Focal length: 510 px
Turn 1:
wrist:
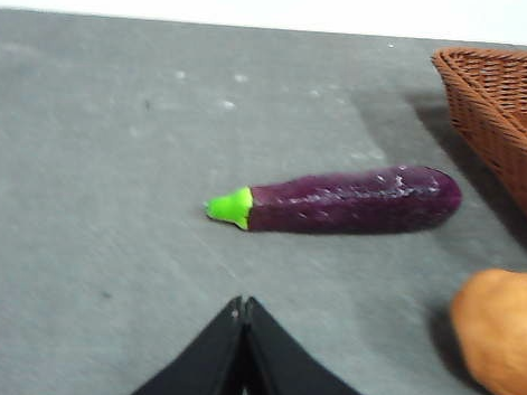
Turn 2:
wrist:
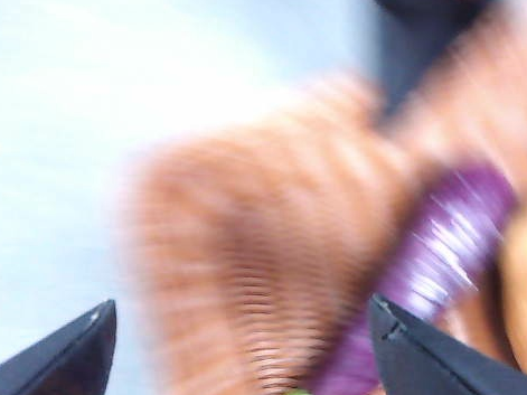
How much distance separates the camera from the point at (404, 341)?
The camera is 9.6 centimetres from the point at (404, 341).
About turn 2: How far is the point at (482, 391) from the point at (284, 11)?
approx 41.5 centimetres
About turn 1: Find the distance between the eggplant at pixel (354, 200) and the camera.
It's about 32.6 centimetres away.
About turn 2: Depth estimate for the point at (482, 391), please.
Looks like 7.3 centimetres.
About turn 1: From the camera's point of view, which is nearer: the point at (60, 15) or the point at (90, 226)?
Closer: the point at (90, 226)
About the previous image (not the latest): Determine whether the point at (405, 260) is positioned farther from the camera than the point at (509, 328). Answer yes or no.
yes
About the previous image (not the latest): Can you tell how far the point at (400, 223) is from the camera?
I'd say 34.1 centimetres.
